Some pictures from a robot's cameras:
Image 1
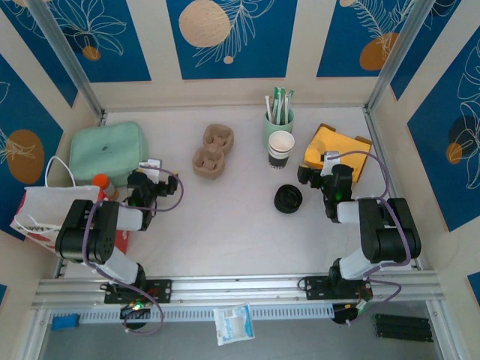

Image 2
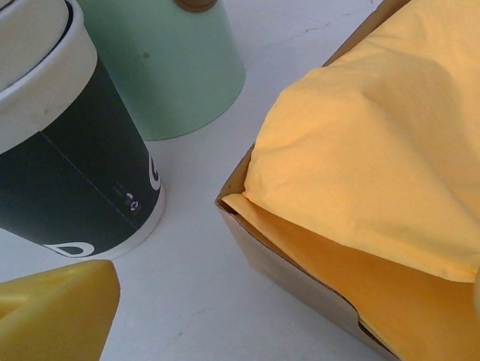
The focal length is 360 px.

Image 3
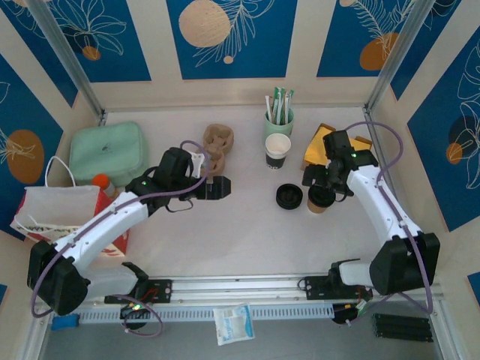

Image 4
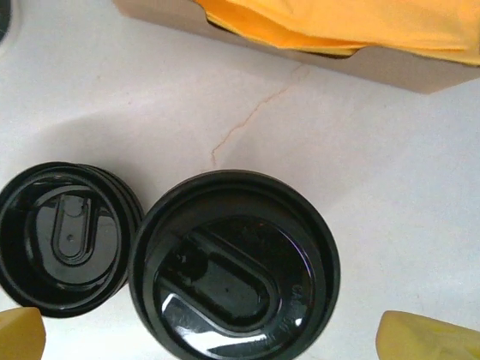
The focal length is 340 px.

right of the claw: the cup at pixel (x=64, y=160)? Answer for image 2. No
